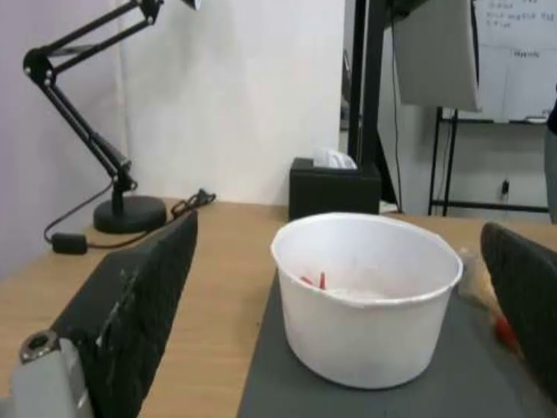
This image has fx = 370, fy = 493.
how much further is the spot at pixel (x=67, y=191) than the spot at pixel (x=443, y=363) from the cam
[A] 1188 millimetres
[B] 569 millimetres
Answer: [B]
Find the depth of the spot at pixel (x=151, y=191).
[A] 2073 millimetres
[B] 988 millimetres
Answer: [B]
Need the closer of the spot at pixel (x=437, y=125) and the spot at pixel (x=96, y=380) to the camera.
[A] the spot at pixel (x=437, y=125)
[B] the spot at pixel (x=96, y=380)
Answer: [B]
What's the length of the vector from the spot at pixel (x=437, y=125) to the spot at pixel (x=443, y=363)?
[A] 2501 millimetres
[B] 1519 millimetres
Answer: [A]
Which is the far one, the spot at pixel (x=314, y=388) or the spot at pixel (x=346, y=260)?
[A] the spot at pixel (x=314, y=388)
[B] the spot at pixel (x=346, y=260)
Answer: [B]
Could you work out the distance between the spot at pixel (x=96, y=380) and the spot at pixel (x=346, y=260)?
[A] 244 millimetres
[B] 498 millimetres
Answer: [B]
